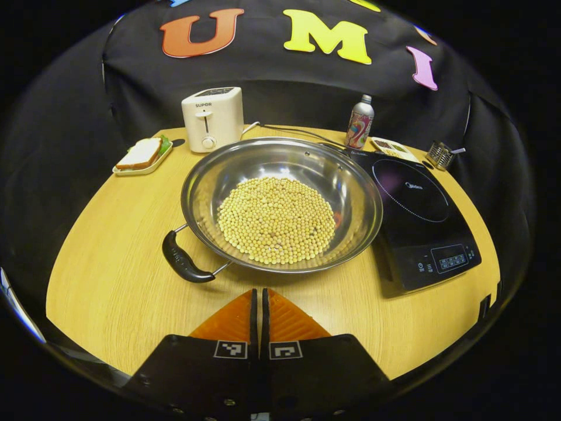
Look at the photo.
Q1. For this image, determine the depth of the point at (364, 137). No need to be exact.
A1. ~46 cm

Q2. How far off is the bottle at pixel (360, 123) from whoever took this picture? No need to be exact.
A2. ~43 cm

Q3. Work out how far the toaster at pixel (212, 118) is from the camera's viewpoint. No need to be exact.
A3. ~34 cm

